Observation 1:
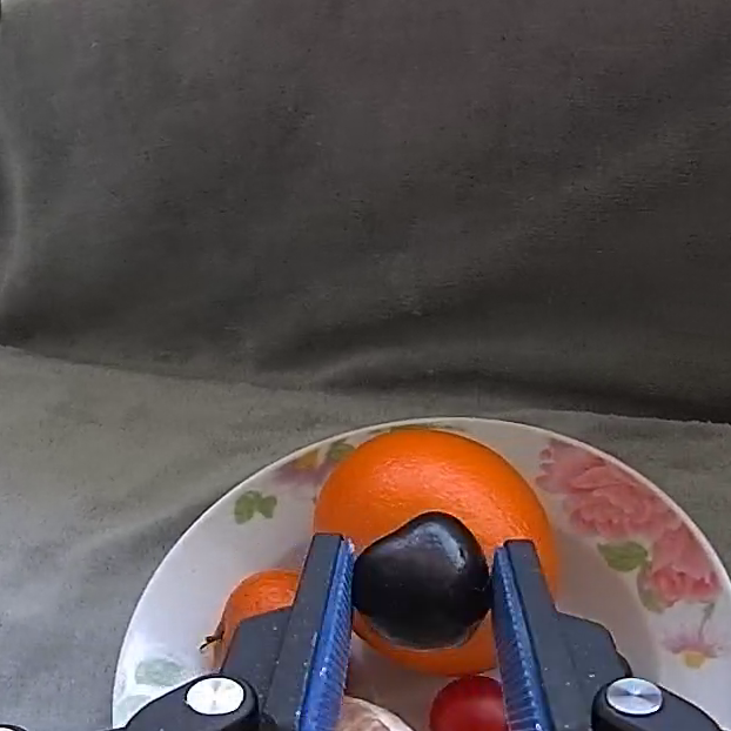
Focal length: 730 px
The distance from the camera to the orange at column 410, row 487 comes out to 18.6 cm.
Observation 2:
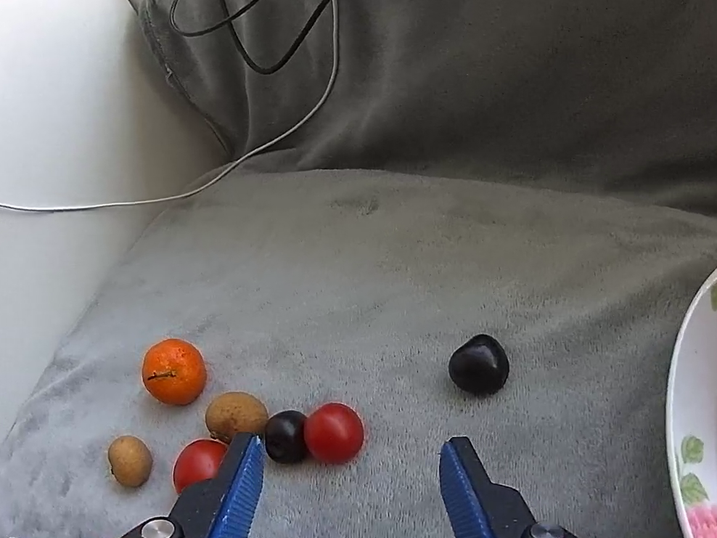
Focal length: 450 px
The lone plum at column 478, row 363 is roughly 2.4 cm across.
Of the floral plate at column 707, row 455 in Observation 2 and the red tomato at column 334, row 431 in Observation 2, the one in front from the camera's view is the floral plate.
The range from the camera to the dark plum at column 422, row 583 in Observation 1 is 12.1 cm.
